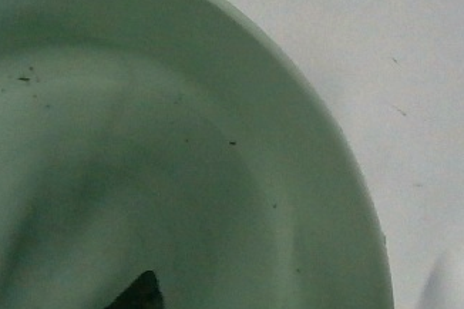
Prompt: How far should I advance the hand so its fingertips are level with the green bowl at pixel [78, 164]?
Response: 0.033 meters

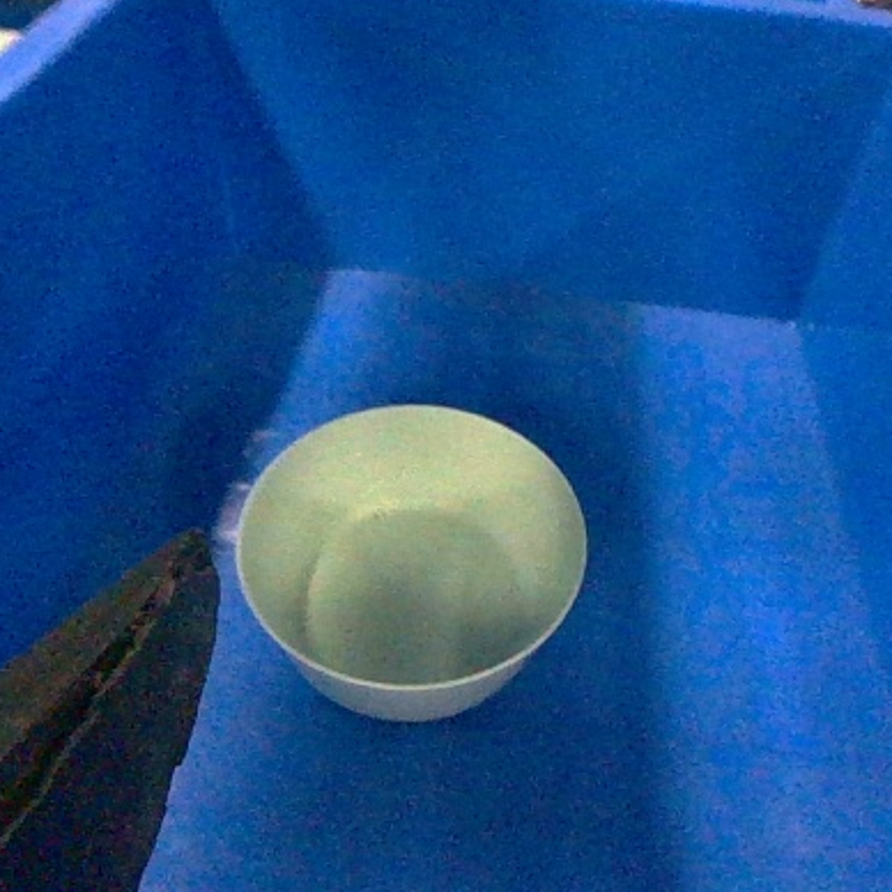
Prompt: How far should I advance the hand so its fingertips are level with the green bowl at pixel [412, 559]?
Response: 0.205 meters

